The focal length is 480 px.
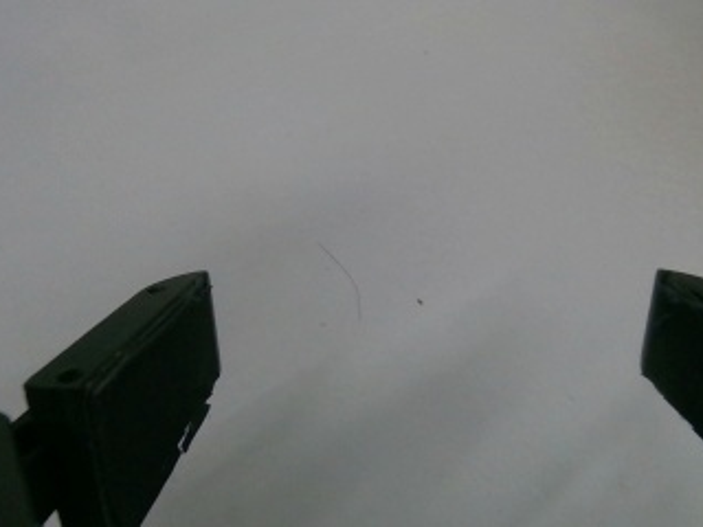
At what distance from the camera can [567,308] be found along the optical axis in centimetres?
14.5

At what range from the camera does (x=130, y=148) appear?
0.183 meters

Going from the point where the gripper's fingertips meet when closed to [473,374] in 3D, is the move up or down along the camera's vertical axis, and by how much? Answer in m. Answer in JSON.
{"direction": "down", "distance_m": 0.024}

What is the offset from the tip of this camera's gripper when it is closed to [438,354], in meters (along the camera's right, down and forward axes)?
(0.008, 0.019, 0.023)

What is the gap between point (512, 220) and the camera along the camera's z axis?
166 millimetres

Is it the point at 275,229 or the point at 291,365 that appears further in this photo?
the point at 275,229

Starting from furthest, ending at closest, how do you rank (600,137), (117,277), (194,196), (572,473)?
(600,137), (194,196), (117,277), (572,473)

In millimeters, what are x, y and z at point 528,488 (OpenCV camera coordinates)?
(44, 55, 114)

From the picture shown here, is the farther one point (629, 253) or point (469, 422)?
point (629, 253)

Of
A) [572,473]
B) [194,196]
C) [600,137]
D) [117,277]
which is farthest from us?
[600,137]

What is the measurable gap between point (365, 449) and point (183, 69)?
0.180m

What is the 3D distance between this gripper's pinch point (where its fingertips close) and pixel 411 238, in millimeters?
51

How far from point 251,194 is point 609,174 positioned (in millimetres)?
137

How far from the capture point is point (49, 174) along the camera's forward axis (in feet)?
0.569

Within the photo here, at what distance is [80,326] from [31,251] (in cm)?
3.5

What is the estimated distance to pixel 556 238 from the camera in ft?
0.530

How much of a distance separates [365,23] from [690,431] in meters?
0.223

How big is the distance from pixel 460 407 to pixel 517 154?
0.108 meters

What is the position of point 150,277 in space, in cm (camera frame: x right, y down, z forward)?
(-6.1, 0.4, 14.9)

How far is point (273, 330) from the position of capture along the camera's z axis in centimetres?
13.9

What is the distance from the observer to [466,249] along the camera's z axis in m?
0.158

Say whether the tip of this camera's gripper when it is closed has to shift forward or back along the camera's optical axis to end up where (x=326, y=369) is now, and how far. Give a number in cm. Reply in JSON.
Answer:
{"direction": "forward", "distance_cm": 2.0}

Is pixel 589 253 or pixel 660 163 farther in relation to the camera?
pixel 660 163

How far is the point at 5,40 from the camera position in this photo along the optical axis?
0.728 ft

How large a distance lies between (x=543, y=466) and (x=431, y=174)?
0.106 m

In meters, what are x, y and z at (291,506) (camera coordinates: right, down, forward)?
(-0.014, 0.057, 0.112)

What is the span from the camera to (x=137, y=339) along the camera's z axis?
7.0 centimetres
